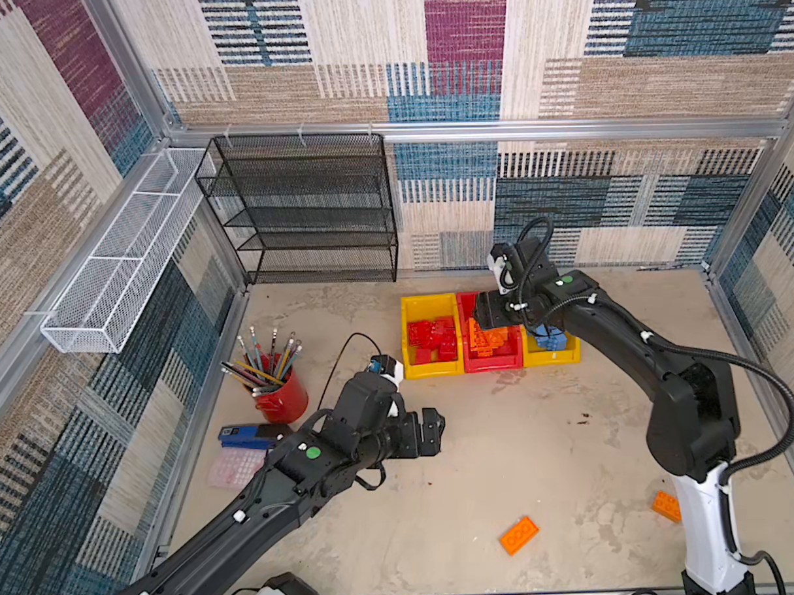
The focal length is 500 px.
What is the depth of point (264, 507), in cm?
49.5
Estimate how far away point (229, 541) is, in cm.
46.4
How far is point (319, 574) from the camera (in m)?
0.81
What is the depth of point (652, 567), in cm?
80.9
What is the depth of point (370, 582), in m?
0.80
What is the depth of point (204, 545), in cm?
45.4
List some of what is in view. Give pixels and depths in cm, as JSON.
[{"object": "blue stapler", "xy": [240, 437], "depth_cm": 92.4}]
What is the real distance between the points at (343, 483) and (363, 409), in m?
0.08
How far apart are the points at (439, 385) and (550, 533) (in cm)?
35.5
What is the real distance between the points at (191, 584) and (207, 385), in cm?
73.9
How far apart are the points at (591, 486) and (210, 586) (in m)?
0.65
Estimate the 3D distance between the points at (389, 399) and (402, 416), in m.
0.10
